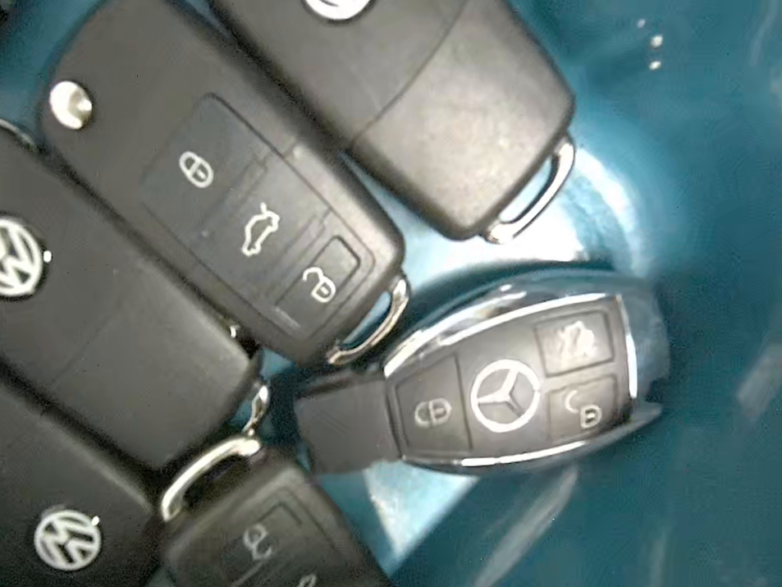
### Is the black car key at pixel x=171, y=126 small enough across to fit a 4.3cm opening? (yes/no)
yes

### What's the distance from my viewpoint to the black car key at pixel x=171, y=126 in centimetres?
Close to 8.9cm.

